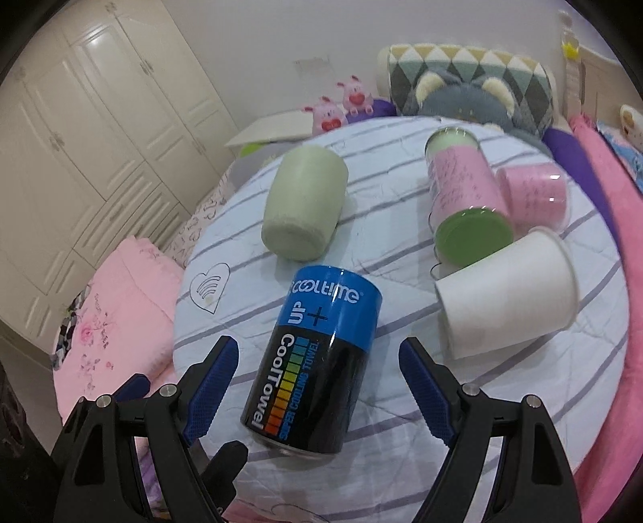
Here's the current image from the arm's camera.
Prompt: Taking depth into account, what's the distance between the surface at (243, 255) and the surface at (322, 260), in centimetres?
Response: 10.4 centimetres.

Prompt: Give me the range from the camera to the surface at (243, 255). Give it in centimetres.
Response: 28.5 centimetres.

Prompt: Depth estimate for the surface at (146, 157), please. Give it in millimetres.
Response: 1278 millimetres.

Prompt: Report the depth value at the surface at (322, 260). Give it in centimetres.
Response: 24.0 centimetres.

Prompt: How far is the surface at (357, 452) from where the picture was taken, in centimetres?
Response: 13.5 centimetres.

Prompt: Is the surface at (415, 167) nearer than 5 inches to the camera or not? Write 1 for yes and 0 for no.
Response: 0

